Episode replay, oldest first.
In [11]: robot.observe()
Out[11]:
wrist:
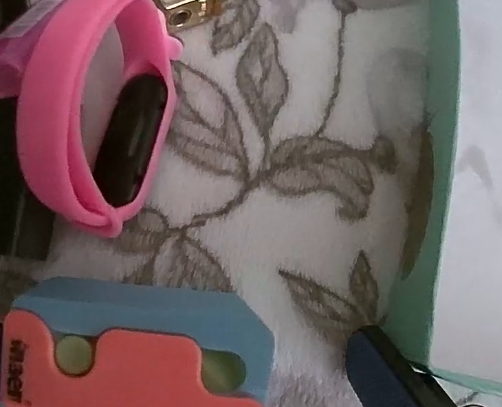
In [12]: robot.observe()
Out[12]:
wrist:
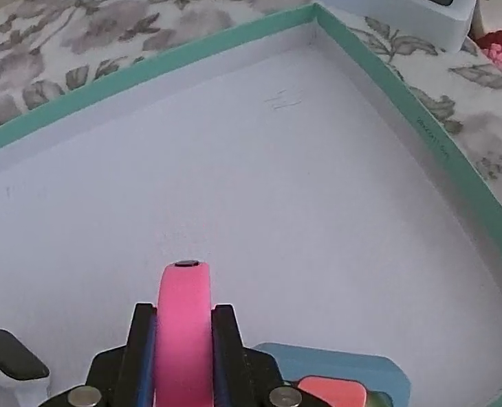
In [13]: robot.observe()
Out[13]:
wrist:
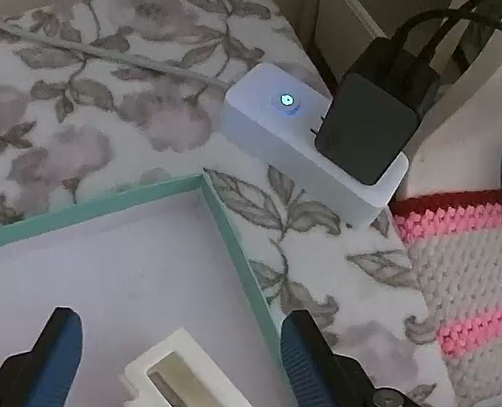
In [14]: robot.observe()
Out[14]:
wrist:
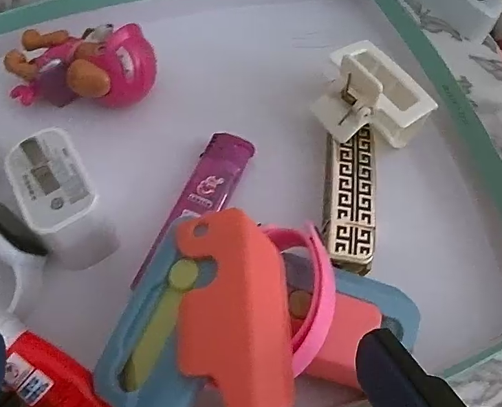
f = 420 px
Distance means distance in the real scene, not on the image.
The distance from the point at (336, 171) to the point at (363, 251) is 3.6 centimeters.
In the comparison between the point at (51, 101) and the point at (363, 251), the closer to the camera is the point at (363, 251).
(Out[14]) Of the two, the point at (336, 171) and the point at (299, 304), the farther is the point at (336, 171).
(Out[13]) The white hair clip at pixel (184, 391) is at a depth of 16.4 centimeters.
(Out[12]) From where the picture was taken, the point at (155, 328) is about 10.6 centimeters away.
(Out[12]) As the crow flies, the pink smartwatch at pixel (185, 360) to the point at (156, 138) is 15.6 centimeters.
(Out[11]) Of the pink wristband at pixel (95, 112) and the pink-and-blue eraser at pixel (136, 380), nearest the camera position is the pink-and-blue eraser.
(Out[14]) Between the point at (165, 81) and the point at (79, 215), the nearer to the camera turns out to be the point at (79, 215).
